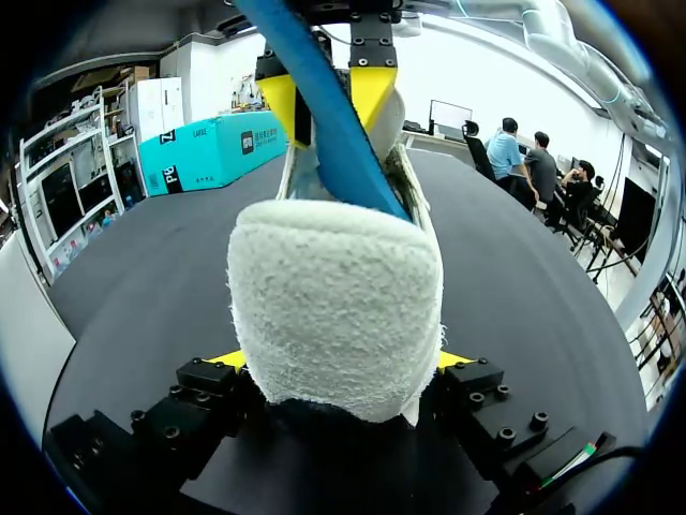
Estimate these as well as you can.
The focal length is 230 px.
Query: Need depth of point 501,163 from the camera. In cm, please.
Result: Around 173.0 centimetres
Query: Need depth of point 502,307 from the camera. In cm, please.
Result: Around 16.6 centimetres
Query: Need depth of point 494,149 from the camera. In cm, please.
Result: Around 173.5 centimetres
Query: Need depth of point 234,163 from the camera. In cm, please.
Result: Around 42.9 centimetres
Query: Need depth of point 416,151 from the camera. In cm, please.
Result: Around 81.3 centimetres
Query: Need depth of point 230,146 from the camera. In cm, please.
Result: Around 40.2 centimetres
